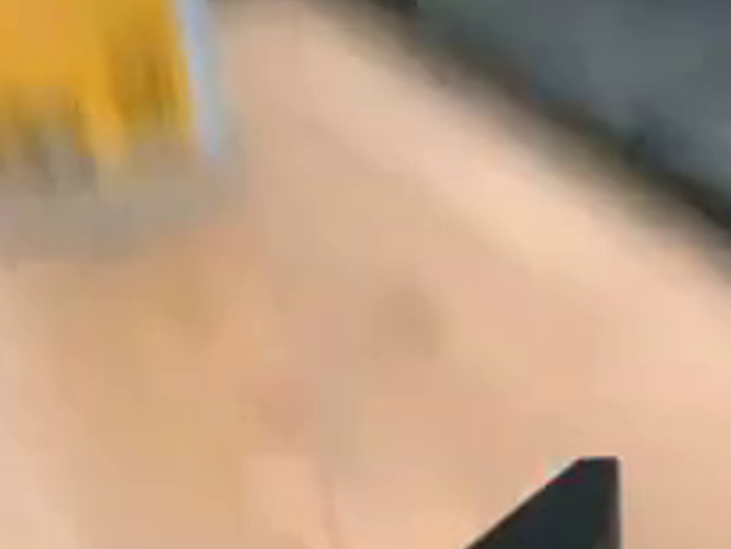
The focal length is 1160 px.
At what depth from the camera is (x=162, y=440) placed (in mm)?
366

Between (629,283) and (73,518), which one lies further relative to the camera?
(629,283)

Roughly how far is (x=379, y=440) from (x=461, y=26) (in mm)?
292

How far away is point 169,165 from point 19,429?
0.504ft

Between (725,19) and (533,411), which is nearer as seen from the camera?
(533,411)

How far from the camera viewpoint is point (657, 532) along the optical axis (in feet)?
1.031

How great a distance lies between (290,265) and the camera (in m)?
0.439

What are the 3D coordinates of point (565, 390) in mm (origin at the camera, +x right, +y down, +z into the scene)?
(65, 37, 368)

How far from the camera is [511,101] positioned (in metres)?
0.538

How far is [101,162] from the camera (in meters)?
0.485

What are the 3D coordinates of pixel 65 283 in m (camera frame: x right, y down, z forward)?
(-0.101, 0.004, 0.441)

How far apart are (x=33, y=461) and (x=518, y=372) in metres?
0.146

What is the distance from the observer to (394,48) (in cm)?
59.3

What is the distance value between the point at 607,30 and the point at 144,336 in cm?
235.0

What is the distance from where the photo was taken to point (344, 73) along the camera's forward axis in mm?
572

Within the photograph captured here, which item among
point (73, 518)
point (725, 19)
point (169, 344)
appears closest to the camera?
point (73, 518)

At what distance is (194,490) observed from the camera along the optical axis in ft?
1.139

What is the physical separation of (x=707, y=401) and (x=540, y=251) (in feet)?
0.336

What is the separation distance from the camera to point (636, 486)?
329 mm

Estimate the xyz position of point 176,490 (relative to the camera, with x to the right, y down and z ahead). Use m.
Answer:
(-0.051, 0.062, 0.348)

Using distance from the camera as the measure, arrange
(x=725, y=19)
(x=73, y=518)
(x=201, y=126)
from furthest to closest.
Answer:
(x=725, y=19), (x=201, y=126), (x=73, y=518)

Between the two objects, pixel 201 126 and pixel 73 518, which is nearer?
pixel 73 518

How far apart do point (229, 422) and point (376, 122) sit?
19.9cm
